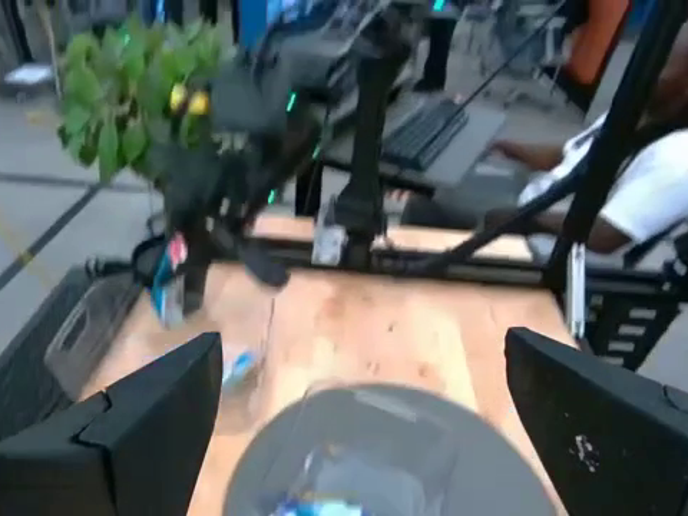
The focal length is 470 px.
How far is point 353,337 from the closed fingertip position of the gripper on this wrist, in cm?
63.6

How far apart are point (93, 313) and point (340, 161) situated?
2.150ft

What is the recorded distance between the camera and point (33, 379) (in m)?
0.880

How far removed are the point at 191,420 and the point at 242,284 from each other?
74.9 centimetres

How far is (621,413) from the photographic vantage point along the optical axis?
72 mm

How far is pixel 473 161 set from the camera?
1.203 metres

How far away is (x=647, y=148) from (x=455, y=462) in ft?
3.751

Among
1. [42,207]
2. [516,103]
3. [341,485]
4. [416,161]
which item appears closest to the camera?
[341,485]

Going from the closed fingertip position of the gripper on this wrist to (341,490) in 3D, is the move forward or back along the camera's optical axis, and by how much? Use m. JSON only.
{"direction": "forward", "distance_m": 0.416}

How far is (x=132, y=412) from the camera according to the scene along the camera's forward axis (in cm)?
6.6

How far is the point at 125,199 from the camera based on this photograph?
2.745 metres

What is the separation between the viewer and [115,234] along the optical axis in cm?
245.0

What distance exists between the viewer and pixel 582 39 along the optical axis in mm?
4519

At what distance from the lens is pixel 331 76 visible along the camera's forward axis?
1.362 ft

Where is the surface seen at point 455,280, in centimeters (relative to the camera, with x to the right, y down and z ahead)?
(20.6, 4.2, 88.2)

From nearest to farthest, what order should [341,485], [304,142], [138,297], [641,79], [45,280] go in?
[304,142] < [341,485] < [641,79] < [138,297] < [45,280]

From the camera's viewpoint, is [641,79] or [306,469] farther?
[641,79]

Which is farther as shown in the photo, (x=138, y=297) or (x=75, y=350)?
(x=138, y=297)

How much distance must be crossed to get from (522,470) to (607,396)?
0.573 meters

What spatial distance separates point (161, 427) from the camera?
72 millimetres

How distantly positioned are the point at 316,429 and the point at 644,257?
1.159 meters

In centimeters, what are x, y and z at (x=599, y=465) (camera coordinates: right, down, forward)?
(4.2, 3.4, 7.8)

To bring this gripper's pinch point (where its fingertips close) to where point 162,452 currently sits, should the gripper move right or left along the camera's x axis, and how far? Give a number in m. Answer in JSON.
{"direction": "left", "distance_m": 0.033}

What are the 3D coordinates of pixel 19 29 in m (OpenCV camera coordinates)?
(-3.063, -2.159, 4.178)

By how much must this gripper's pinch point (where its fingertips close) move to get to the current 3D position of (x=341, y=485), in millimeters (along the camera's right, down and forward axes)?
(-7, 242, 421)

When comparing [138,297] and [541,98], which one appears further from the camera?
[541,98]

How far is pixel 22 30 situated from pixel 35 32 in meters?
0.107
